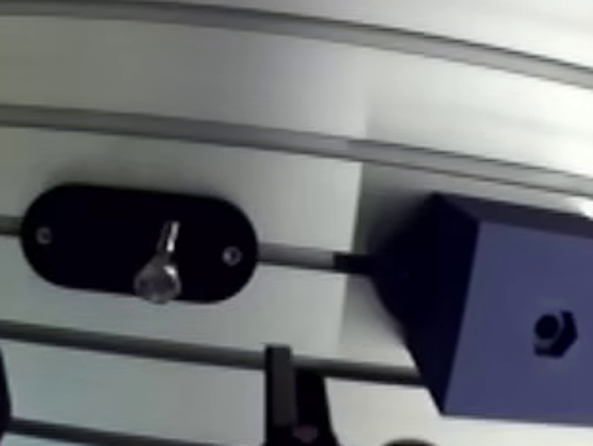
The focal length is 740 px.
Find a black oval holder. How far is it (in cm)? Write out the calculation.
Location: (93, 225)
Edges: (22, 229), (258, 256)
Apparent span = √((258 − 22)² + (256 − 229)²) = 238 px
True span ≈ 10.4 cm
Distance = focal length × true span / apparent span = 740 × 10.4 / 238 = 32.3 cm
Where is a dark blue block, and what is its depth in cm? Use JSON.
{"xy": [509, 277], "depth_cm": 25.3}
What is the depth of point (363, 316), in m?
0.330
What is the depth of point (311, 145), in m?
0.316
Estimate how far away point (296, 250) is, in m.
0.329
